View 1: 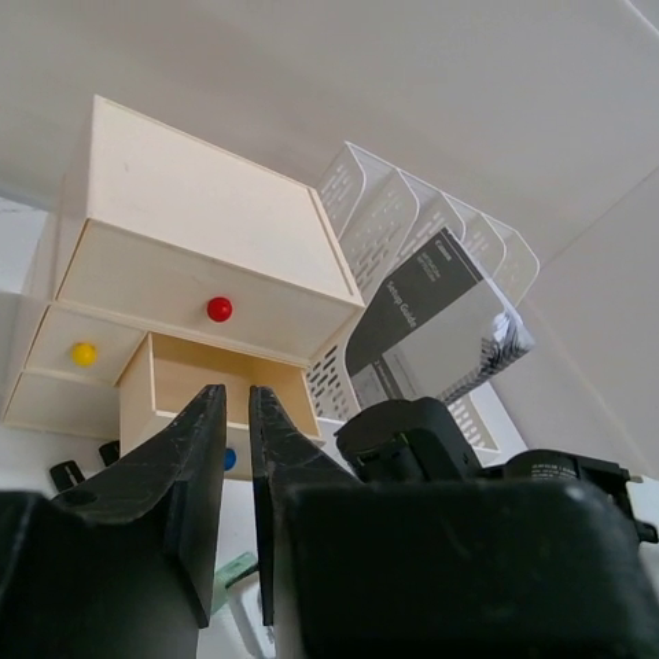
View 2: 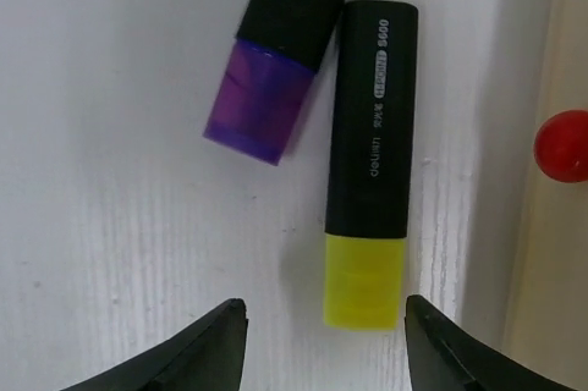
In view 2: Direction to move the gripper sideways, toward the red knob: right.
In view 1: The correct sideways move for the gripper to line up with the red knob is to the left.
